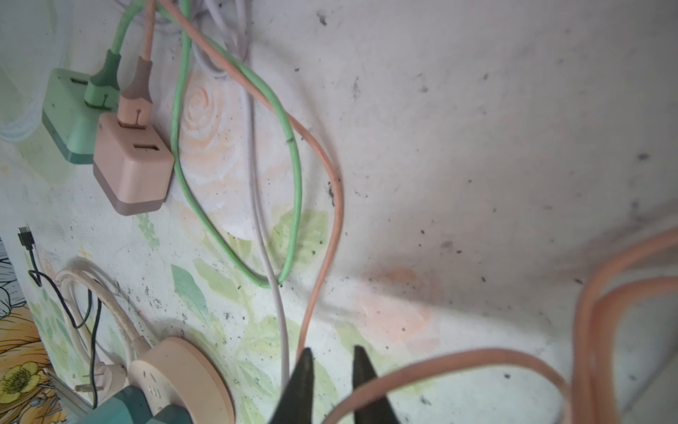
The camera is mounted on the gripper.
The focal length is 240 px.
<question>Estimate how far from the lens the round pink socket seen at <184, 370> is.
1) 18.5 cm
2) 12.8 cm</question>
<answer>1) 18.5 cm</answer>
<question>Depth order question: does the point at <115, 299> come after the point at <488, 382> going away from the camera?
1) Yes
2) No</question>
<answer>1) Yes</answer>
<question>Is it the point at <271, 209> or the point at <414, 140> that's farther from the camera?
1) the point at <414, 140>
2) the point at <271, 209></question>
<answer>2) the point at <271, 209></answer>
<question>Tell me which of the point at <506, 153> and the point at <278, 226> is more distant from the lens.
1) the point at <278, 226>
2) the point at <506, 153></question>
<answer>1) the point at <278, 226></answer>
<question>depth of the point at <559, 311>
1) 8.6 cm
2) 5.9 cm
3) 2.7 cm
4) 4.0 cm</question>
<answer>1) 8.6 cm</answer>
